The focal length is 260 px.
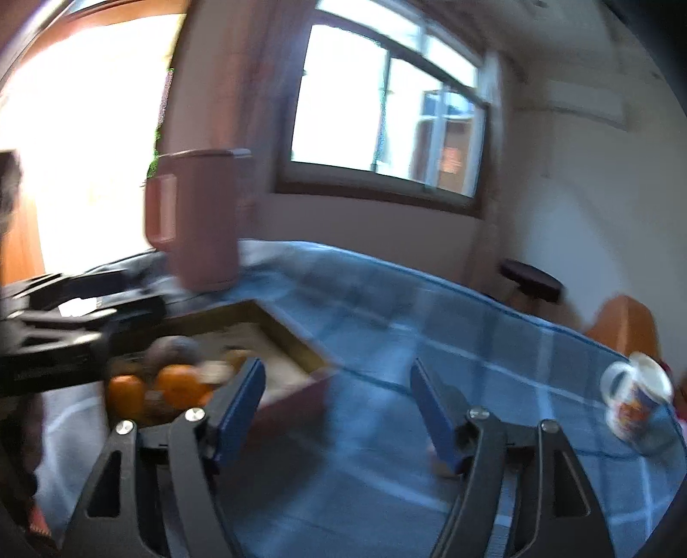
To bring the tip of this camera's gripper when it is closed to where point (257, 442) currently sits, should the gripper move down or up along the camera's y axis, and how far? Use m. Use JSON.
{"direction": "down", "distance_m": 0.079}

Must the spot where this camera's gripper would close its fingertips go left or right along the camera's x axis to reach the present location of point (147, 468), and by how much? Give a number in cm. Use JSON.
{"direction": "left", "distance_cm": 6.3}

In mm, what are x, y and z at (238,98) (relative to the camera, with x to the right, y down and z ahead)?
(-367, -746, 745)

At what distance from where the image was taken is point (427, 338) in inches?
13.07

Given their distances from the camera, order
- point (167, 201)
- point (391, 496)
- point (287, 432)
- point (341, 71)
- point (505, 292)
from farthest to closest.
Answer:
point (505, 292), point (341, 71), point (167, 201), point (287, 432), point (391, 496)

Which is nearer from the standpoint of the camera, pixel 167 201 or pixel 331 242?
pixel 167 201

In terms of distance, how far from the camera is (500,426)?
0.063m

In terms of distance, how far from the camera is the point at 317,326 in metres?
0.348

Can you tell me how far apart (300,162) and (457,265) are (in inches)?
65.41

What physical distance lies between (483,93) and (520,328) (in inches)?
97.19

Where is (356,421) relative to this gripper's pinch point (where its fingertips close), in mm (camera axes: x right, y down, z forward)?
(18, 77, 84)

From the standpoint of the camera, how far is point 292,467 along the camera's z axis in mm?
163

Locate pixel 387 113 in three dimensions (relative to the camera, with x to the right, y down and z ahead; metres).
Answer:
(0.316, -1.092, 1.302)

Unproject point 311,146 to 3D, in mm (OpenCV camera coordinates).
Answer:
(-122, -752, 1191)

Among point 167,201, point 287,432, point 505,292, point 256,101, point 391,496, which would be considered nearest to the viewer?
point 391,496

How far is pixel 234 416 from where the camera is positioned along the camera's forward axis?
0.255 ft

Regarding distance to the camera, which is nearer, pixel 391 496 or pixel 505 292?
pixel 391 496

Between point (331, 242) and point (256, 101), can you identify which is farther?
point (331, 242)

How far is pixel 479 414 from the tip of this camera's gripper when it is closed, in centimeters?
7.5

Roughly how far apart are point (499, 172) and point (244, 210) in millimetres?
2114

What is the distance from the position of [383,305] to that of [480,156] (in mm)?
2203

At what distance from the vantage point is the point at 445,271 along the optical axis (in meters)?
2.114

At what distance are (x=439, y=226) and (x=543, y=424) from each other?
1979mm

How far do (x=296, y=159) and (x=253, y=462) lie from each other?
4.281ft

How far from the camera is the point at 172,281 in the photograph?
40.1cm

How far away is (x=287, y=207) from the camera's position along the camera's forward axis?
1181mm

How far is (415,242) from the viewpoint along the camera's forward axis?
5.768ft
